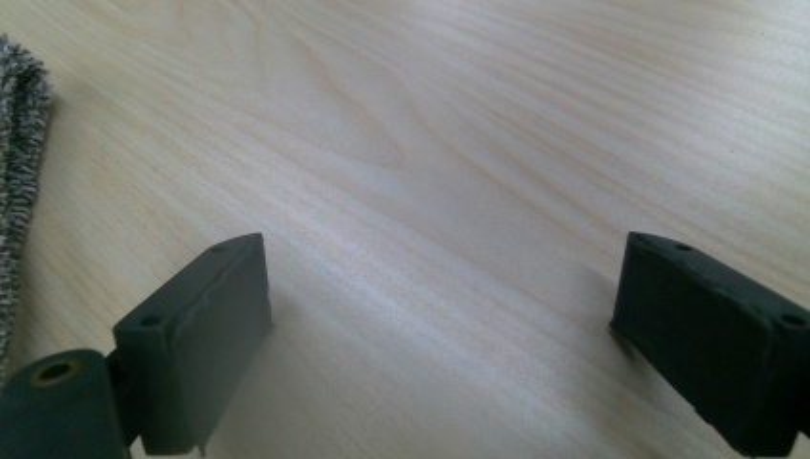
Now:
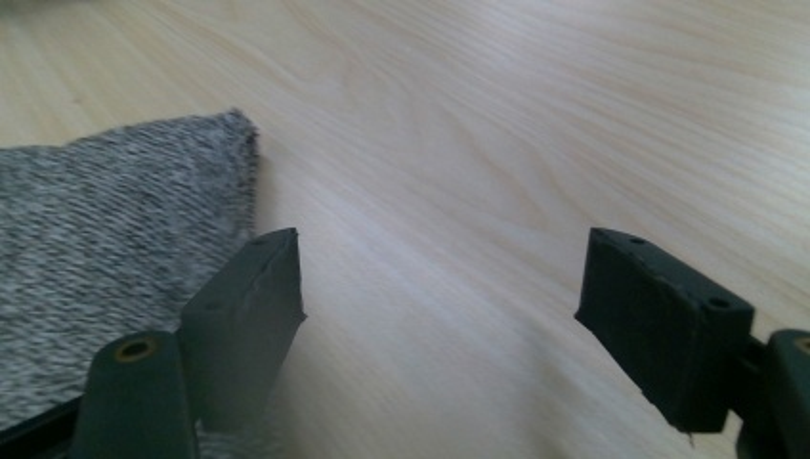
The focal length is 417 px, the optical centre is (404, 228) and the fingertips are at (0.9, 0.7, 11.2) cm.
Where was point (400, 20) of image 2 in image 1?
out of view
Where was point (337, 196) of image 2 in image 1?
[151, 143]
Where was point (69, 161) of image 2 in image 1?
out of view
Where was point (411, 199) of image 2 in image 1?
[242, 142]
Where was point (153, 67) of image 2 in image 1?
out of view
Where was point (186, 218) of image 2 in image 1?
out of view
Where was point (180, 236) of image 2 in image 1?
out of view
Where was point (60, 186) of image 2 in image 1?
out of view
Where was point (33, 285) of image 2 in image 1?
out of view
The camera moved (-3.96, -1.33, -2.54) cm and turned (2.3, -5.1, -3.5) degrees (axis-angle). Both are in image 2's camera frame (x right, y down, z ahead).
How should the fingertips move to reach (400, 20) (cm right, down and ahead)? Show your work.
Same point in image 1: out of view, so can't triangulate
Depth ≈ 21.9 cm
Right of the camera = (x − centre x) × depth / focal length = (400 − 404) × 21.9 / 417 = -0.2 cm
Down from the camera = (y − centre y) × depth / focal length = (20 − 228) × 21.9 / 417 = -10.9 cm
From the fingertips = (right, down, depth) − fingertips = (-0.2, -10.9, 21.9) − (0.9, 0.7, 11.2) = (-1.1, -11.6, 10.7) cm
Between the fingers? no
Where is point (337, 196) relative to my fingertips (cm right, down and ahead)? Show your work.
Same point in image 1: (151, 143)
Lens distortion: small
Without the rotation = (151, 143) rotated by (-2.3, 5.1, 3.5) degrees = (206, 151)
Disparity in x = 206 − 337 = -131 px
Pixels from centre = 206 − 404 = -198 px
Depth = (focal length × move right − pixels from centre × move ahead) / disparity = (417 × (-3.96) − (-198) × (-2.54)) / (-131) = (-1651.32 − 502.92) / (-131) = -2154.24 / (-131) = 16.4 cm
Right of the camera = (x − centre x) × depth / focal length = (337 − 404) × 16.4 / 417 = -2.6 cm
Down from the camera = (y − centre y) × depth / focal length = (196 − 228) × 16.4 / 417 = -1.3 cm
From the fingertips = (right, down, depth) − fingertips = (-2.6, -1.3, 16.4) − (0.9, 0.7, 11.2) = (-3.5, -2.0, 5.2) cm
Between the fingers? no
